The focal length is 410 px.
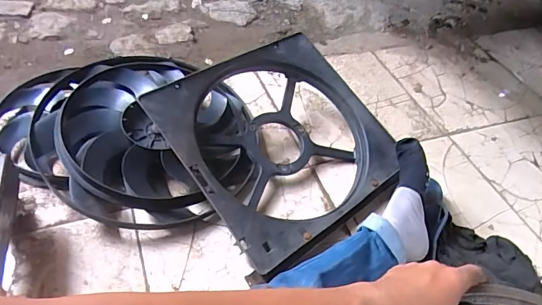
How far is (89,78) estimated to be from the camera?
942 millimetres

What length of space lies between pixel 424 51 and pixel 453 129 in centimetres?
35.7

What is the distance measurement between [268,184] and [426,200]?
13.26 inches

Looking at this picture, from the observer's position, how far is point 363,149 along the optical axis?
0.940 metres

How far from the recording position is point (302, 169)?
95.2cm

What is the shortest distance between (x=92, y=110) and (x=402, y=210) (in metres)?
0.662

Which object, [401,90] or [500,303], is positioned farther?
[401,90]

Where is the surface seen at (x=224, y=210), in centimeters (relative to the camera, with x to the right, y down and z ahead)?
(-8.7, 10.6, 75.7)

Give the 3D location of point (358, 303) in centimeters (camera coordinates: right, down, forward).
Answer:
(7.0, 12.1, 32.8)

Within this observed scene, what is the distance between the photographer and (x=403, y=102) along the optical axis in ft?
3.808

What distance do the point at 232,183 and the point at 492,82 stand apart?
0.874 metres

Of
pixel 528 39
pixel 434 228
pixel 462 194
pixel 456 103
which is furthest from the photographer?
pixel 528 39

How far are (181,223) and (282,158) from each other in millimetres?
296

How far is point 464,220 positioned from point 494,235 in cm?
6.3

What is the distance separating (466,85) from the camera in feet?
4.013

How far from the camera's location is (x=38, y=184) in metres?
0.849

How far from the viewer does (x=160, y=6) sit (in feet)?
4.631

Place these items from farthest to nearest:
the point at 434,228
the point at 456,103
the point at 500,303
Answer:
1. the point at 456,103
2. the point at 434,228
3. the point at 500,303

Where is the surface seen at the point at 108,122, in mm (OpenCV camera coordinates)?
(-341, -64, 862)

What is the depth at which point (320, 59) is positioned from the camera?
101.6 cm

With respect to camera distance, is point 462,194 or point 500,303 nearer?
point 500,303

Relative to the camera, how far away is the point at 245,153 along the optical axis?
90.7 centimetres

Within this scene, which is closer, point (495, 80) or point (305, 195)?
point (305, 195)
